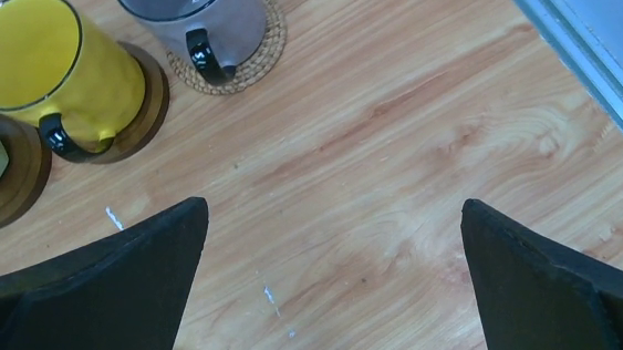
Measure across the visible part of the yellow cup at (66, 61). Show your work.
Real size ≈ 8.0 cm
Edges: (19, 120), (95, 26)
Apparent size = √((95 − 19)² + (120 − 26)²) = 121 px
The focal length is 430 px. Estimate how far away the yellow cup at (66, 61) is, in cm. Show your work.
Distance = focal length × real size / apparent size = 430 × 8.0 / 121 = 28.4 cm
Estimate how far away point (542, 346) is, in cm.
8.9
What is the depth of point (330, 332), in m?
0.308
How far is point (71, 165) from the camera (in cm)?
36.2
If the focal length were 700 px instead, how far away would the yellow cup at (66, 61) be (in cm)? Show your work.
Distance = focal length × real size / apparent size = 700 × 8.0 / 121 = 46.3 cm
